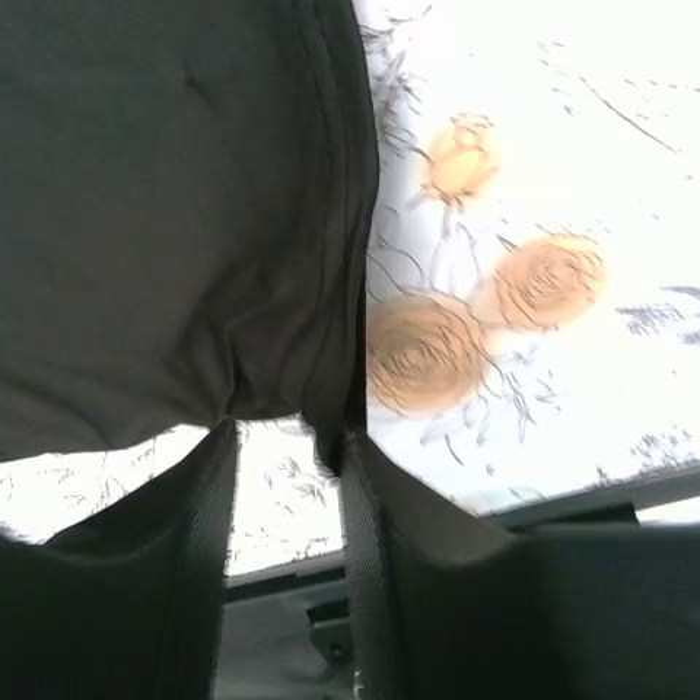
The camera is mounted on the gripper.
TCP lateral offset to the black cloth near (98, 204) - Left 5.4 centimetres
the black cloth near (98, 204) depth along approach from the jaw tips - 5.7 centimetres
